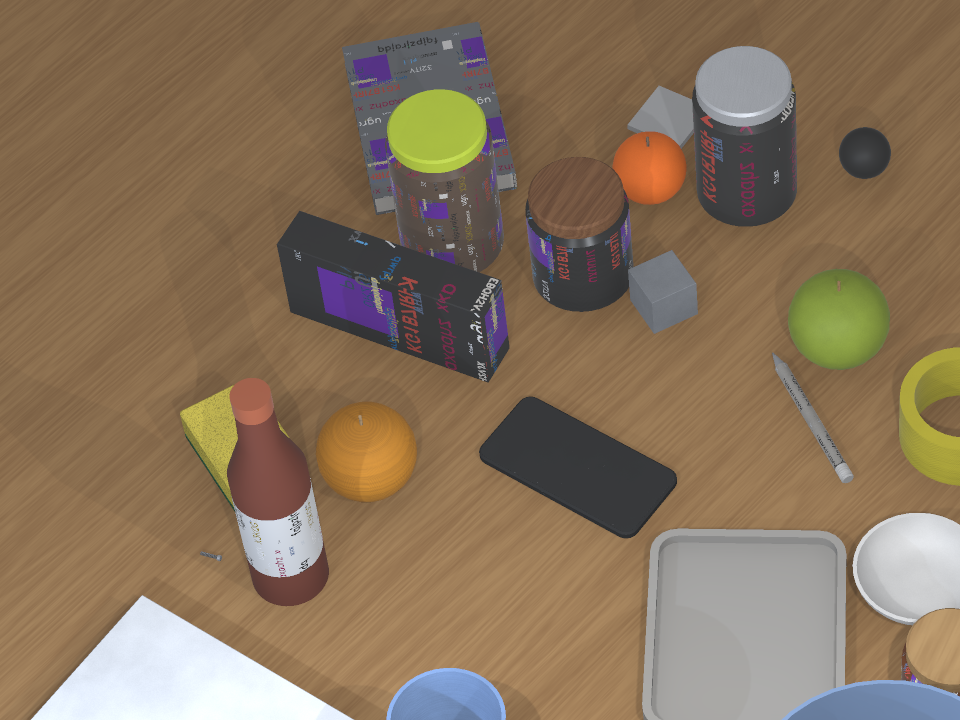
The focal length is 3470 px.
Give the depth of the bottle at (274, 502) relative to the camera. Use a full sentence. The distance between the lens and the bottle at (274, 502) is 8.4 ft.
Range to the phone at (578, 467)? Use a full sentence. The photo places the phone at (578, 467) at a depth of 8.9 ft.
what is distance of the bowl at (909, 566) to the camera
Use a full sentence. Judging by eye, the bowl at (909, 566) is 8.6 ft from the camera.
